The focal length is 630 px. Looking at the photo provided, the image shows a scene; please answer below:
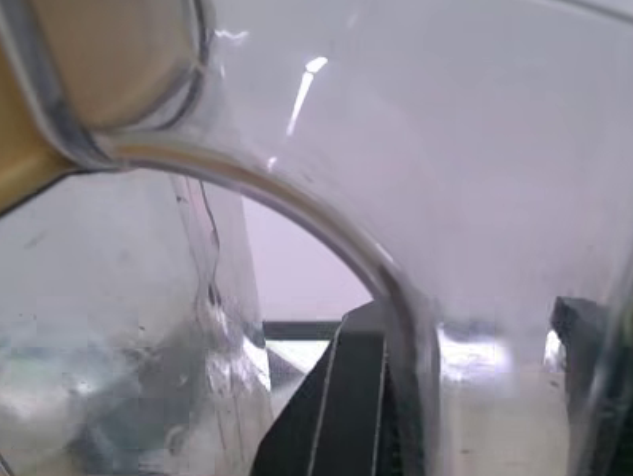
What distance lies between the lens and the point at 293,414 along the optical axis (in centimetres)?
6.7

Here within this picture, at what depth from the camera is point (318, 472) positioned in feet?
0.20

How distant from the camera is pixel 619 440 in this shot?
0.206 feet

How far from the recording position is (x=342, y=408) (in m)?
0.07
